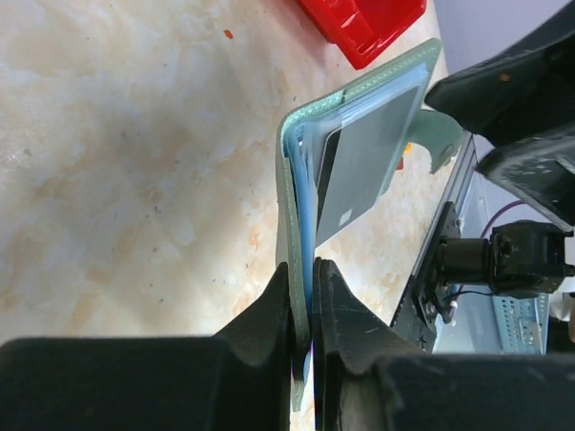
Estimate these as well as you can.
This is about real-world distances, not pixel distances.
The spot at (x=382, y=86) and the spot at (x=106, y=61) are 5 inches apart.
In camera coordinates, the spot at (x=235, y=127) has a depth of 10 inches.
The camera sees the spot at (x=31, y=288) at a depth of 6 inches.
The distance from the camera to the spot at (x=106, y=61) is 7 inches.
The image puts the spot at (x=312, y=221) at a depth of 5 inches.
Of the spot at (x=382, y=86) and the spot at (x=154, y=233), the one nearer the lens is the spot at (x=382, y=86).
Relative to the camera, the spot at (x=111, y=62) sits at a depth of 8 inches.
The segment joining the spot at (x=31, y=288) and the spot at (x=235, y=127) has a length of 5 inches.
